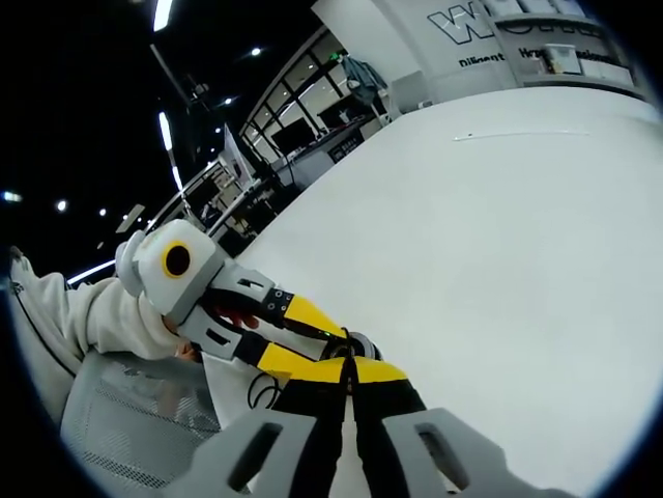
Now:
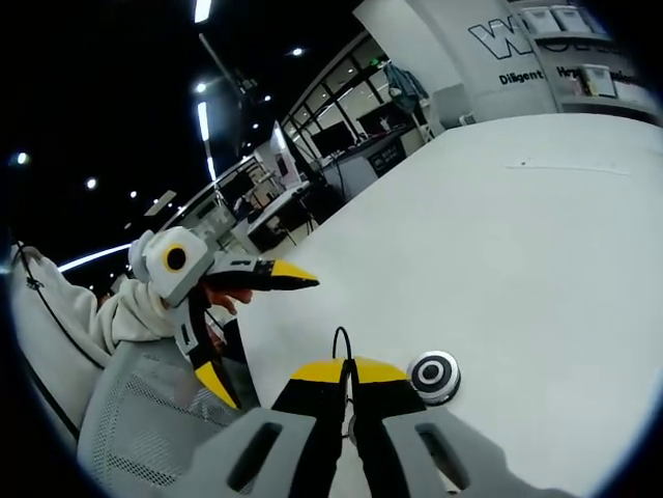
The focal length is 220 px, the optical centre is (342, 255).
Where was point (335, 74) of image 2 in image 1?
[294, 71]
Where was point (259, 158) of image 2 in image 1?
[223, 162]
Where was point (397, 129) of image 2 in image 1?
[356, 120]
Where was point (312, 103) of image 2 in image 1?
[273, 102]
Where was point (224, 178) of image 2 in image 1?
[190, 187]
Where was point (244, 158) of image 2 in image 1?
[209, 164]
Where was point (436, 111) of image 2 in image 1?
[395, 100]
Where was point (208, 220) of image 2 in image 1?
hidden
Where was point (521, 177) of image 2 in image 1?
[468, 148]
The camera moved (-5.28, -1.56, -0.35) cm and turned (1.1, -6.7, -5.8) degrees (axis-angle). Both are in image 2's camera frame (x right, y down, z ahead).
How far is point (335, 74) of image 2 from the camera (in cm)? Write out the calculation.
Match in image 1: (294, 71)
Lens distortion: too large to triangulate
Depth by eye ~ 300.1 cm
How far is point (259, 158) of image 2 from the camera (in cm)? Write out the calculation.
Match in image 1: (223, 162)
Lens distortion: too large to triangulate
Depth by eye ~ 427.1 cm
